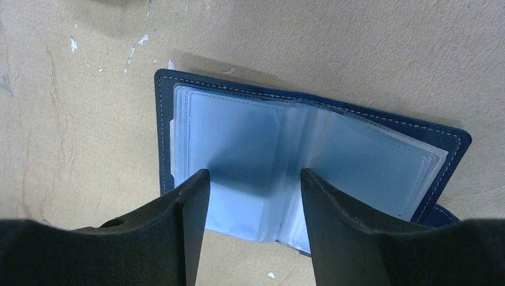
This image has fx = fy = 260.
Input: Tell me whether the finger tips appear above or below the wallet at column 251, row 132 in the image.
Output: The finger tips appear below the wallet at column 251, row 132 in the image.
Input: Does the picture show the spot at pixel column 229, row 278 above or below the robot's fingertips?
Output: In the picture, the spot at pixel column 229, row 278 is below the robot's fingertips.
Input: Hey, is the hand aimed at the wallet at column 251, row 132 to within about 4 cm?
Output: Yes.
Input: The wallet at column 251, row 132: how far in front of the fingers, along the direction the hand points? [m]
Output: About 0.012 m, forward only.
